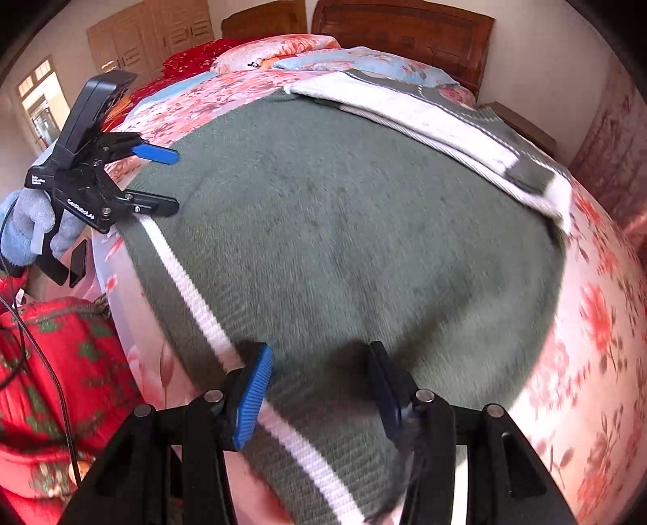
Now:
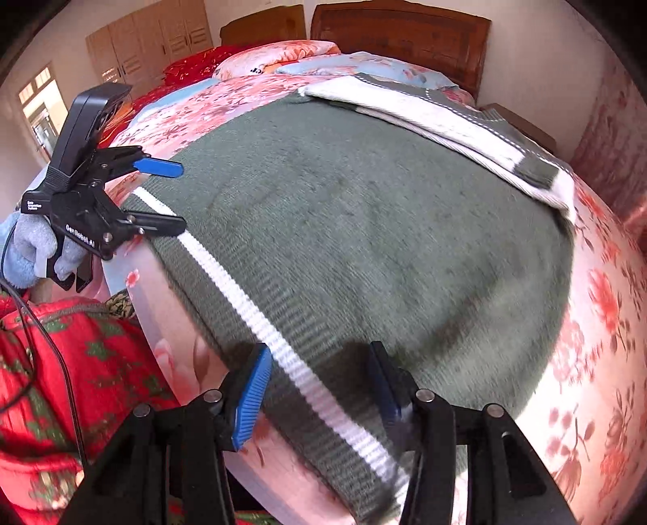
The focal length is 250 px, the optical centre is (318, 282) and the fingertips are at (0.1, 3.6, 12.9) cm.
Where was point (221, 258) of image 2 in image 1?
[189, 265]
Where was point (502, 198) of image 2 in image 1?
[488, 205]
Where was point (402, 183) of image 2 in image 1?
[376, 190]
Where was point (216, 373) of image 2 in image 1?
[179, 380]
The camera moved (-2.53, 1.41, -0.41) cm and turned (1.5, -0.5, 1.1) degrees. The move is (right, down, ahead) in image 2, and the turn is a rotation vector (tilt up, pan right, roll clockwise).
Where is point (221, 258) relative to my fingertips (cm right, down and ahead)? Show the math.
Match in image 1: (189, 265)
Lens distortion: too large to triangulate
Estimated depth ~ 16.9 cm
Right of the camera ~ -6.9 cm
Down from the camera ~ -1.7 cm
From the fingertips = (right, down, depth) - fingertips = (-6.9, -1.7, 16.9) - (0.1, 3.6, 12.9) = (-7.0, -5.3, 4.0) cm
Is that point where the fingertips would close? no
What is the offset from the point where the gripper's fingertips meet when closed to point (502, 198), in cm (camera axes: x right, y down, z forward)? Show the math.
Match in image 1: (488, 205)
Lens distortion: too large to triangulate
Estimated depth ~ 18.8 cm
Right of the camera ~ 18.4 cm
Down from the camera ~ -8.4 cm
From the fingertips = (right, down, depth) - fingertips = (18.4, -8.4, 18.8) - (0.1, 3.6, 12.9) = (18.3, -12.0, 5.9) cm
Is that point where the fingertips would close? no
